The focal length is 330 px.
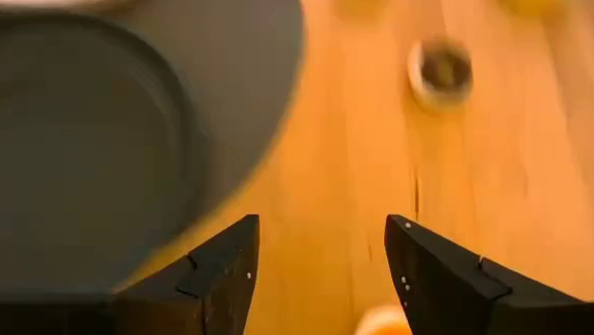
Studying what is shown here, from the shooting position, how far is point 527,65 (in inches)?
10.77

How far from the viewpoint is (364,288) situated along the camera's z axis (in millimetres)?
207

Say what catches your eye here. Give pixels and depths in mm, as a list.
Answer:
- orange mini donut (385, 331): 200 mm

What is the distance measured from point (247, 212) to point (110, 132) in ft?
0.331

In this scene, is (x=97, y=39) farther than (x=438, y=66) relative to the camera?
No

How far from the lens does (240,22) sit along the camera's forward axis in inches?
10.01

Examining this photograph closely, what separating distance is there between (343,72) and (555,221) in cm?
18.5

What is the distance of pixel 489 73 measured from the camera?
0.266 meters

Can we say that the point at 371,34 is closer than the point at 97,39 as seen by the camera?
No

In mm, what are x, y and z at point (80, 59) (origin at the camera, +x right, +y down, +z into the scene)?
(-145, -72, 221)

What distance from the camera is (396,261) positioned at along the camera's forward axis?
96 millimetres

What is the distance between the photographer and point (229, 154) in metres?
0.221

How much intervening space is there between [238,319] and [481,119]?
244 millimetres

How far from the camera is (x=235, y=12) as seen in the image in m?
0.256

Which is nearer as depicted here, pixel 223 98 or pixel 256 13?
pixel 223 98

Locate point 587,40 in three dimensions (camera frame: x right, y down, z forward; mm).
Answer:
(251, -109, 287)

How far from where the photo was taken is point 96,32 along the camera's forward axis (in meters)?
0.218

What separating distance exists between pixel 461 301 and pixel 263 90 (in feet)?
0.654
